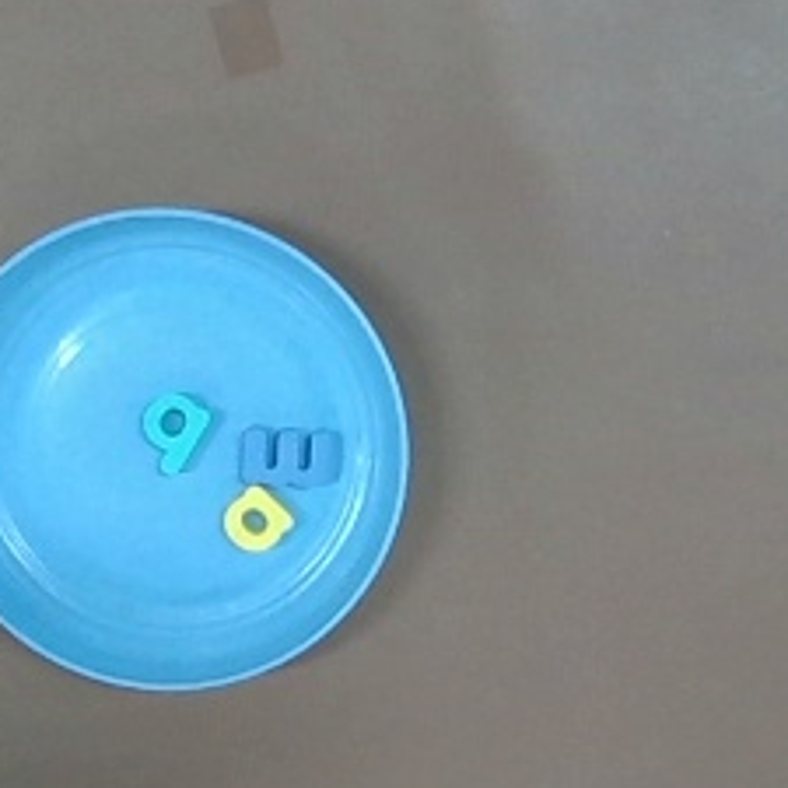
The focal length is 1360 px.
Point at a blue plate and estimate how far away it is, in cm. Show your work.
Pixel: (64, 513)
Endpoints: (166, 211), (166, 691)
Apparent size = 691 - 211 = 480 px
Physical size ≈ 19.8 cm
Distance = focal length * physical size / apparent size = 1360 * 19.8 / 480 = 56.1 cm
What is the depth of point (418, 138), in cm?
55.7
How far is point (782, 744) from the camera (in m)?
0.593
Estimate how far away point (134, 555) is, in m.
0.576
